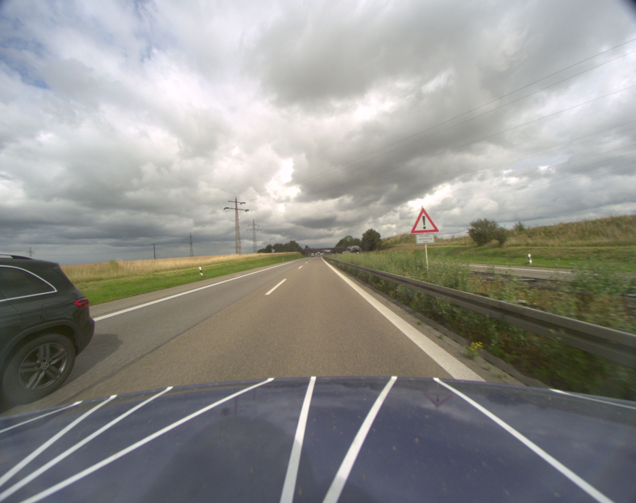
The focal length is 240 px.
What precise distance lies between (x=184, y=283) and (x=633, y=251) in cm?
2867

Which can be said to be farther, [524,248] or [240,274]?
[524,248]

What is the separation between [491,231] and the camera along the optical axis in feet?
96.8

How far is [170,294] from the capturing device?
36.3 ft

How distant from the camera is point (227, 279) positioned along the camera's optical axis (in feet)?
56.4

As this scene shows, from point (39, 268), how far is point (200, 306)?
5.40 metres

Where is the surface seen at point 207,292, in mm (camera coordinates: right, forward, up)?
(-5257, 11133, -1944)

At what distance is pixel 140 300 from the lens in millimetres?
9946

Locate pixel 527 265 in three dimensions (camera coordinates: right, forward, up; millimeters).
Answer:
(16039, 18667, -1111)

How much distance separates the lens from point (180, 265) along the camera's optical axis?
2412 centimetres

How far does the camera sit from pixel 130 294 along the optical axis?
10742mm

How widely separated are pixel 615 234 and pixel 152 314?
3318cm

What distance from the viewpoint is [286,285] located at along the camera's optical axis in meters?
13.2

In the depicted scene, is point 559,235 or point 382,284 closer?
point 382,284

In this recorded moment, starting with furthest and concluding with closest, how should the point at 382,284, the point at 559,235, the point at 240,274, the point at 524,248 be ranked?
1. the point at 559,235
2. the point at 524,248
3. the point at 240,274
4. the point at 382,284

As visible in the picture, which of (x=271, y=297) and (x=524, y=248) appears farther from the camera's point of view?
(x=524, y=248)

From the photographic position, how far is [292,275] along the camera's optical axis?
758 inches

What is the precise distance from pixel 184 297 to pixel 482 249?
1241 inches

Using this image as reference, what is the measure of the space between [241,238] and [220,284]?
1802 inches

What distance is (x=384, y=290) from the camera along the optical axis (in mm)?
9479

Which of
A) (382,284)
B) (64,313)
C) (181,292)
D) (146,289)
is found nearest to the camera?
(64,313)

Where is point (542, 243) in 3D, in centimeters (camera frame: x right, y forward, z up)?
(2177, 2367, 76)

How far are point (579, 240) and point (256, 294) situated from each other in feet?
101
